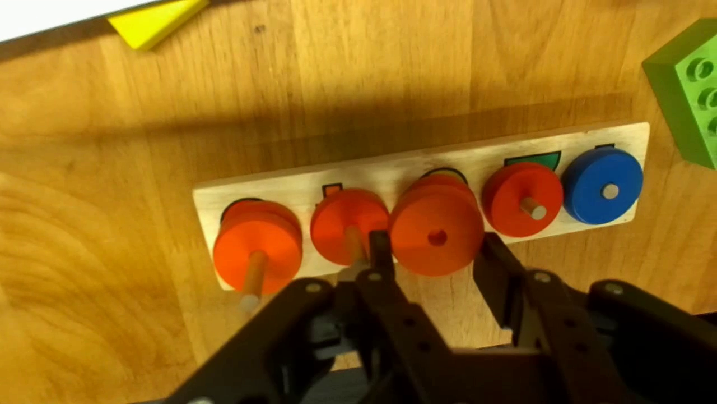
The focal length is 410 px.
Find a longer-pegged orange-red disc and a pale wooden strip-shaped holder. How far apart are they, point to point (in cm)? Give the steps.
Longer-pegged orange-red disc: at (342, 221), depth ≈ 17.7 cm
Pale wooden strip-shaped holder: at (476, 163), depth ≈ 18.2 cm
Gap across the image ≈ 6.4 cm
Depth gap = 18.2 - 17.7 = 0.5 cm
Total distance = √(gap across the image² + depth gap²) = √(6.4² + 0.5²) = 6.4 cm
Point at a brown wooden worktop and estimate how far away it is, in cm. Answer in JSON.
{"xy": [364, 61], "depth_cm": 17.6}
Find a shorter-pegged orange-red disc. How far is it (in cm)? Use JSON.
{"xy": [510, 193], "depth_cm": 17.8}
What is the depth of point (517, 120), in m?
0.195
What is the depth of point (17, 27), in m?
0.137
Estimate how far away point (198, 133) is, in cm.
17.9
